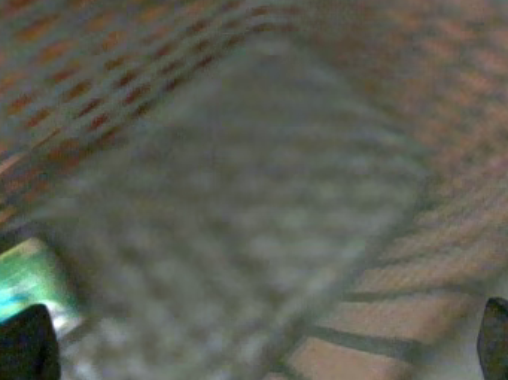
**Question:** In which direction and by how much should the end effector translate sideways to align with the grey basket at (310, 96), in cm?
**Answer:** Right 3.7 cm.

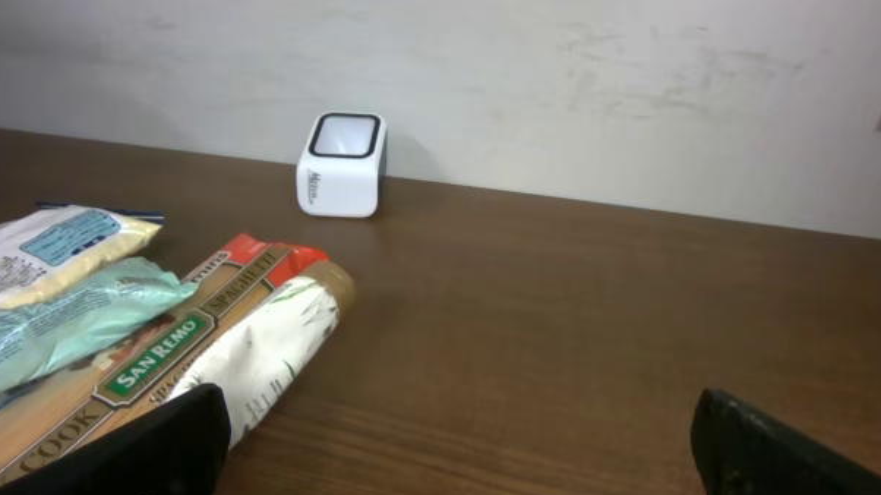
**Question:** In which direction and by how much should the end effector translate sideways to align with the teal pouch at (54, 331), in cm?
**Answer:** Left 23.9 cm.

